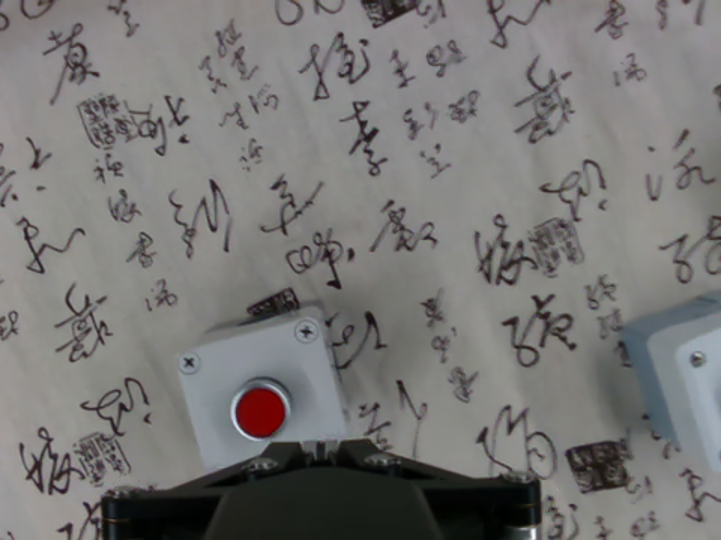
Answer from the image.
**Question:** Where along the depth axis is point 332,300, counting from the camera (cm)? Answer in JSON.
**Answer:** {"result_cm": 40.0}

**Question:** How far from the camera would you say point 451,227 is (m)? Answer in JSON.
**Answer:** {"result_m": 0.398}

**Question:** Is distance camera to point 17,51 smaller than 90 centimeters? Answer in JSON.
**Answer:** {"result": true}

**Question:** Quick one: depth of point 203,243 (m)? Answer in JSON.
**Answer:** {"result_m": 0.394}

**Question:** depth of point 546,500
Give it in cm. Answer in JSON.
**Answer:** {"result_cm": 41.2}

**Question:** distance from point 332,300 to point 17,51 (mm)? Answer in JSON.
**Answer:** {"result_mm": 232}

